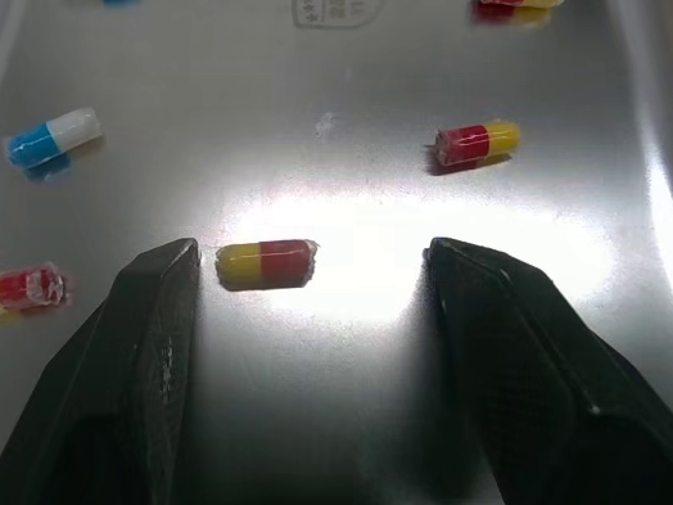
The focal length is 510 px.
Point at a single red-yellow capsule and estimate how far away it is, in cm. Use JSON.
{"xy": [265, 264], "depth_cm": 10.0}
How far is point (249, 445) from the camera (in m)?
0.097
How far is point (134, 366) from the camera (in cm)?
6.4
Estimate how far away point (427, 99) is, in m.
0.120
